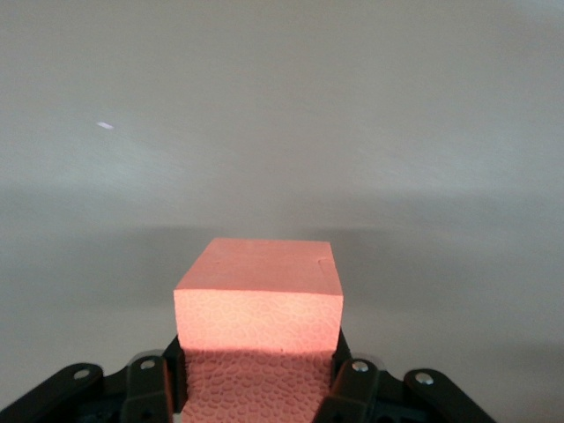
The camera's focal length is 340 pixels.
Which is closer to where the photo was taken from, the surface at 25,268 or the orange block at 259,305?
Should be the orange block at 259,305.

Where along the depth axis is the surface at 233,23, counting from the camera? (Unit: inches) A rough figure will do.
The depth is 12in.

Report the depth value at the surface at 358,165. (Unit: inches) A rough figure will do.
About 12in from the camera.

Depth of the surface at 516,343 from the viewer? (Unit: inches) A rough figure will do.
It's roughly 13in from the lens.

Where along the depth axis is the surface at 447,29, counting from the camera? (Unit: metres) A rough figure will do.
About 0.31m from the camera.

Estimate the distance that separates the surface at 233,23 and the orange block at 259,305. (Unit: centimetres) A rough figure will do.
Close to 27cm.

